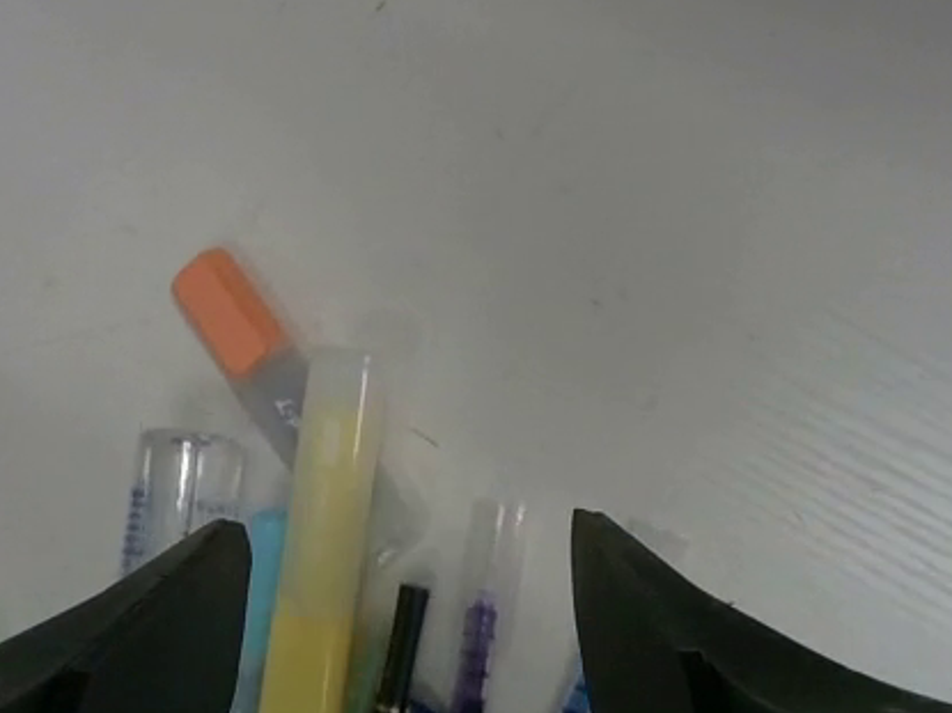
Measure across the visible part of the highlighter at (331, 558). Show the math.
Physical size: about 2.3 cm
Edges: (286, 552), (363, 563)
Size in the image = sqrt((363 - 286)^2 + (563 - 552)^2) = 78 px
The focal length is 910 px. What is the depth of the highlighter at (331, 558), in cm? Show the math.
Depth = focal length * physical size / size in the image = 910 * 2.3 / 78 = 26.8 cm
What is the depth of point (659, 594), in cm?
10.5
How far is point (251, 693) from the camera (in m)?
0.27
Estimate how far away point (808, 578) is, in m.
0.24
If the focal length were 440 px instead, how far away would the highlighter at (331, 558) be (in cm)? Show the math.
Depth = focal length * physical size / size in the image = 440 * 2.3 / 78 = 13.0 cm
